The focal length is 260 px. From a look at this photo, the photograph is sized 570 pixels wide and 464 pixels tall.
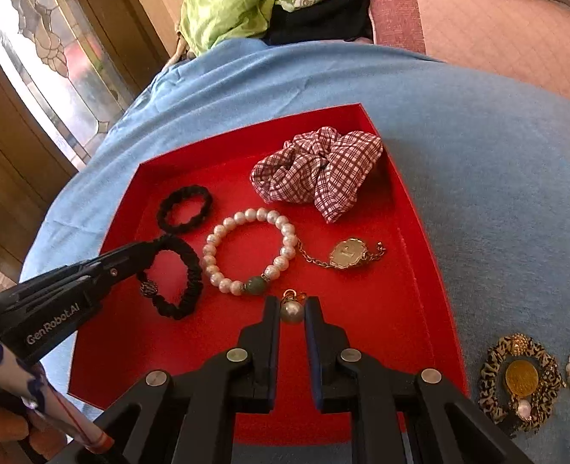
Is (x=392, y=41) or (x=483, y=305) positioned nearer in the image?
(x=483, y=305)

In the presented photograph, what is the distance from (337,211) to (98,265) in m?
0.152

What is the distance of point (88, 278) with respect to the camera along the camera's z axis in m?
0.107

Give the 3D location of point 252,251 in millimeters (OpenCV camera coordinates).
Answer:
(-23, 14, 184)

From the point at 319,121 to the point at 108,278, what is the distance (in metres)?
0.209

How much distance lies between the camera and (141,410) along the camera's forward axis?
5.0 cm

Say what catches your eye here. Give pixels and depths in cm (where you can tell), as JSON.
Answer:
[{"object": "pearl bracelet", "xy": [229, 222]}, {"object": "checked scrunchie", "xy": [318, 171], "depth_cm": 17.5}, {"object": "glass door", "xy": [58, 52]}, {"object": "tray floor", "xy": [378, 325], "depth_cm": 13.3}, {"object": "leopard-print brooch", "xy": [521, 376]}, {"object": "gold watch", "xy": [346, 253], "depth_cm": 15.8}]

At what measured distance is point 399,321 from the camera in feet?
0.428

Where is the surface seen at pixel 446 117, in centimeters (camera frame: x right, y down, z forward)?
(17.3, -12.3, 22.2)

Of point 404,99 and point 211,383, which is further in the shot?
point 404,99

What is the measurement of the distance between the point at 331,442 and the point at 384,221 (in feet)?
0.453

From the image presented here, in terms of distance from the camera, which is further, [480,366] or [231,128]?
[231,128]

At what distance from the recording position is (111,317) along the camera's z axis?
17.7 cm

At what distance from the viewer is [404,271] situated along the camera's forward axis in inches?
5.76

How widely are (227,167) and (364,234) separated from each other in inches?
6.01

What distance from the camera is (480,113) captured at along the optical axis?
21.5 centimetres

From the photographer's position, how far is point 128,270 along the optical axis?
0.144 metres

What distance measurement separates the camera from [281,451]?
10.4cm
